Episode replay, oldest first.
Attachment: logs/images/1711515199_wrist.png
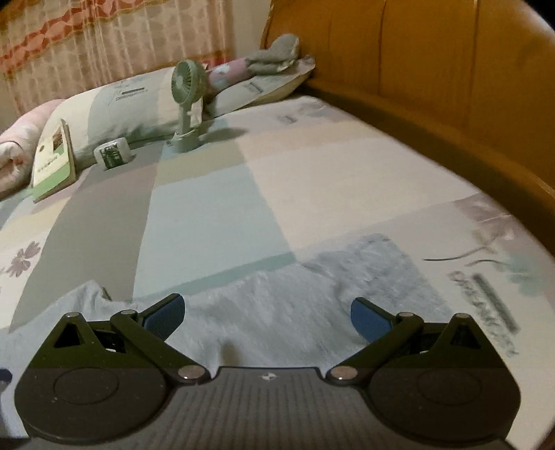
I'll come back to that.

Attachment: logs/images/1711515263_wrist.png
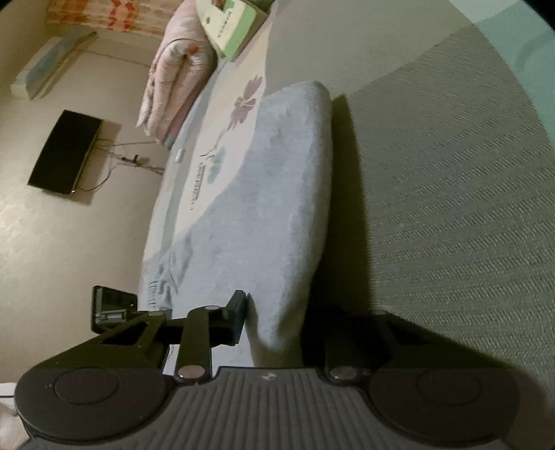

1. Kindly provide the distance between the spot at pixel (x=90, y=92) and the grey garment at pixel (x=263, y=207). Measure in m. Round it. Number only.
2.53
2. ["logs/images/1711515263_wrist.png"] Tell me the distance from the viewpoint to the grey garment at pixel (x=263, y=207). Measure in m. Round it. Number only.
0.15
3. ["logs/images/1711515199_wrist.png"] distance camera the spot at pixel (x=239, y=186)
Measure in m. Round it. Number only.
0.37
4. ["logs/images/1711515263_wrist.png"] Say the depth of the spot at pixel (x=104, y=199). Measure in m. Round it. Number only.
1.65
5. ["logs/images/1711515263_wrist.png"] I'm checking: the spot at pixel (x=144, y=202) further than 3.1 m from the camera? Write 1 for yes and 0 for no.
0
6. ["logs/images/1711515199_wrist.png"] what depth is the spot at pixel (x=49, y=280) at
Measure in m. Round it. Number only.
0.27
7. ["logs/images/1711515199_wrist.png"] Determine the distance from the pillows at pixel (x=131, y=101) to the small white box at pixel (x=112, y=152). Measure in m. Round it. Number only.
0.19
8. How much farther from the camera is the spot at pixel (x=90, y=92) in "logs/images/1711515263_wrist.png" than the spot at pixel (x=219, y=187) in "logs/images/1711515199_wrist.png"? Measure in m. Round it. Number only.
1.25
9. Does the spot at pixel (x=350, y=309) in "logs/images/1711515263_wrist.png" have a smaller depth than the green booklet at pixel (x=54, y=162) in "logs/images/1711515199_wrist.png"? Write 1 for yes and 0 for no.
1
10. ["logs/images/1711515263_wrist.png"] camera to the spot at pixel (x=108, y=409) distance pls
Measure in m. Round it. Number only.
0.04
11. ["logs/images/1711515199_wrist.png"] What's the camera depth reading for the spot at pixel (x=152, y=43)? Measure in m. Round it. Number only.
1.55
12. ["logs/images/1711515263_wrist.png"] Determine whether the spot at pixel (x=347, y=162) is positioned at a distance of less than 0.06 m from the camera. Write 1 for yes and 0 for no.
0
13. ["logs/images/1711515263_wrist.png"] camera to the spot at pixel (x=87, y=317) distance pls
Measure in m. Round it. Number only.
1.45
